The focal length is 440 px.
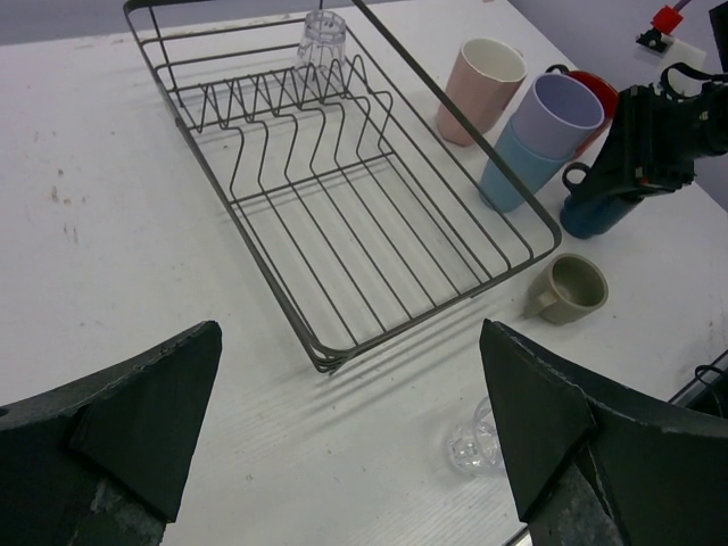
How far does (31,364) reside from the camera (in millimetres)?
347

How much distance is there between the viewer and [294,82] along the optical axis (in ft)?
1.835

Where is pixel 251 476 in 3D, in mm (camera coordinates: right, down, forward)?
(-93, 156, 344)

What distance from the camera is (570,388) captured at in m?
0.085

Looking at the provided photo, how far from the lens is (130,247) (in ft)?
1.357

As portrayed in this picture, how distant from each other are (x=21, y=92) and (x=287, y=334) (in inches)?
15.73

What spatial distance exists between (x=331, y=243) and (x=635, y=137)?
32.6cm

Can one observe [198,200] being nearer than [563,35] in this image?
Yes

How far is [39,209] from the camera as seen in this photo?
0.413 meters

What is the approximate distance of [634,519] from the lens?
0.060m

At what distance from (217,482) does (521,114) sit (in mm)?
437

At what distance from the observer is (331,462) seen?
0.362 m

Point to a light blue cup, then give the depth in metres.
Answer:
[532,165], 0.465 metres

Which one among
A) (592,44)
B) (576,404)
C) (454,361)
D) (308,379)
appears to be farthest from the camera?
(592,44)

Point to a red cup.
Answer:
[594, 90]

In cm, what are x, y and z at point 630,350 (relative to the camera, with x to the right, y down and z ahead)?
(28.7, 8.2, 48.7)

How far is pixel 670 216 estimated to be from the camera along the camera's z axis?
0.619 meters

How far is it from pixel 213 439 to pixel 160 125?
1.145 feet

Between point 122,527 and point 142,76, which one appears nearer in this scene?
point 122,527

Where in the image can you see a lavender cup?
(563, 114)
